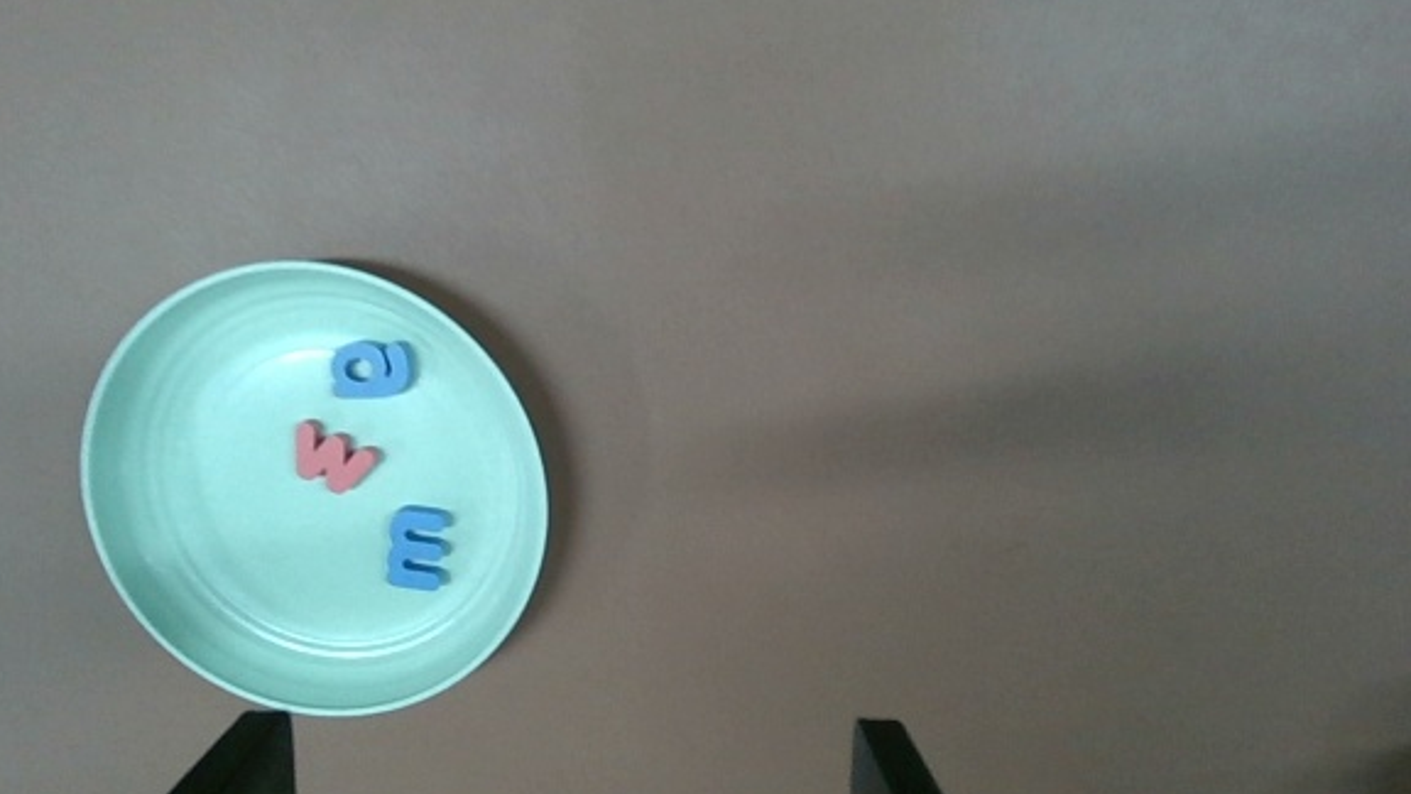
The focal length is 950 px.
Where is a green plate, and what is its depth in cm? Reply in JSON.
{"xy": [329, 574], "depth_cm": 42.6}
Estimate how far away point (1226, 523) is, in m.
0.401
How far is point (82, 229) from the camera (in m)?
0.403
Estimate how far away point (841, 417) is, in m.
0.401
